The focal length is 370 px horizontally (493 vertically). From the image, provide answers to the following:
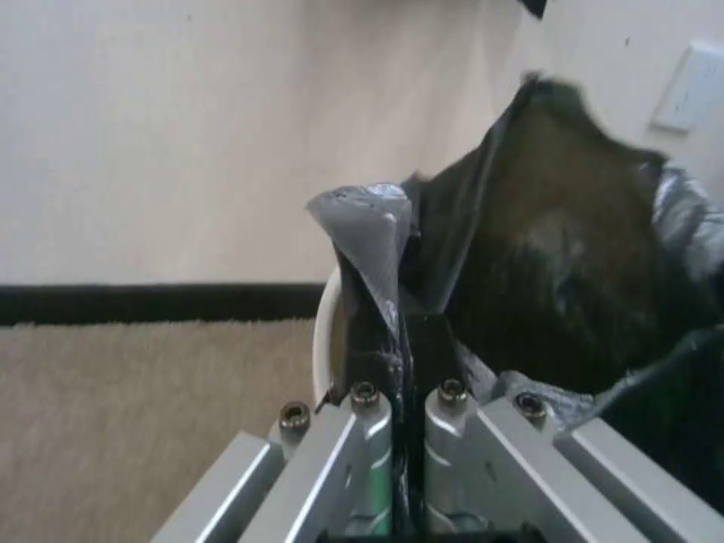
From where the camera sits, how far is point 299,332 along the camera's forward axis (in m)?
0.593

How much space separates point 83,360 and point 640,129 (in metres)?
0.857

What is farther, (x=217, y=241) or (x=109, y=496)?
(x=217, y=241)

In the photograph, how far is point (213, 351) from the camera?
1.753ft

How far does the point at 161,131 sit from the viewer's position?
438 mm

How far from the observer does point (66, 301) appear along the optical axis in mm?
523

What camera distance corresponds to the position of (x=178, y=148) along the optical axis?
45.2cm

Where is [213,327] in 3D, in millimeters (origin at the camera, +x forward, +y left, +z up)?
(568, 229, -60)

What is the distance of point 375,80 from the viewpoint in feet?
1.500

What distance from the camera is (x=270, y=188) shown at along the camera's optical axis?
50.5 centimetres

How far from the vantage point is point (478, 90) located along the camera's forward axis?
19.25 inches

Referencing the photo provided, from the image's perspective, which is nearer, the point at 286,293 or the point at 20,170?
the point at 20,170

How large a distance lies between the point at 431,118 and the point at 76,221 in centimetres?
47.9

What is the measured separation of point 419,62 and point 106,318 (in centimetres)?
52.3

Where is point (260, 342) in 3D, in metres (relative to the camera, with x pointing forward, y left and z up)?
(0.563, 0.154, -0.077)

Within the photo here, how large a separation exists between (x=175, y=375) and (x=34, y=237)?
0.736 ft

